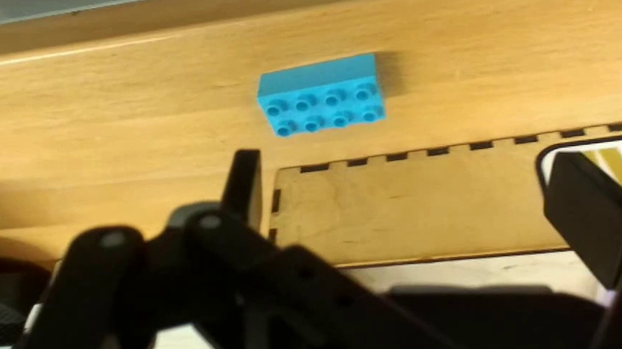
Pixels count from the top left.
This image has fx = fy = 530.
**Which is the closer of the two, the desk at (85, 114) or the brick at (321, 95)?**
brick

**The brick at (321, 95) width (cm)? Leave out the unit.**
3.8

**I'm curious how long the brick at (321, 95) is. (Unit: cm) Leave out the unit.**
6.6

